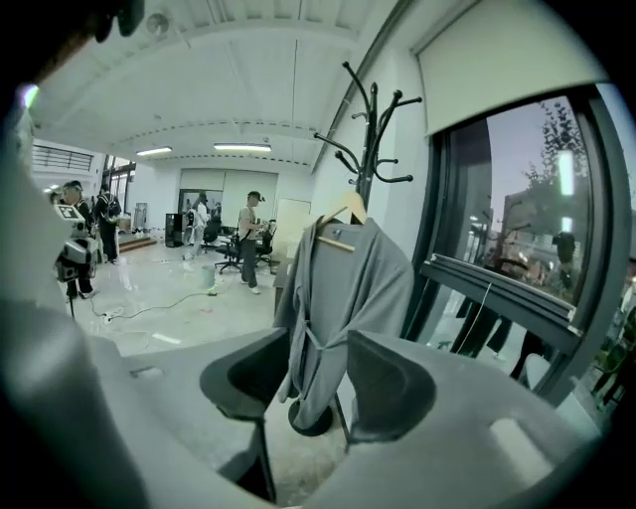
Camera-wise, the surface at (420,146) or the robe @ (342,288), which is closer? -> the robe @ (342,288)
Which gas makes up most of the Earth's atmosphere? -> Nitrogen
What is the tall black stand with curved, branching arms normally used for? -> Hanging coats and other clothes
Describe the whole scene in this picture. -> A grey robe hangs in front of a black coat rack beside a large window, with the gripper's jaws in the foreground. Behind it is a bright, open room with a shiny floor, white walls and ceiling lights. Several people are standing around, and there are office chairs in the background.
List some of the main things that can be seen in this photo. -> Coat rack, robe, hanger, window, people, office chairs, ceiling lights
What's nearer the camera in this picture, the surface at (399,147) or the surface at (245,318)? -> the surface at (399,147)
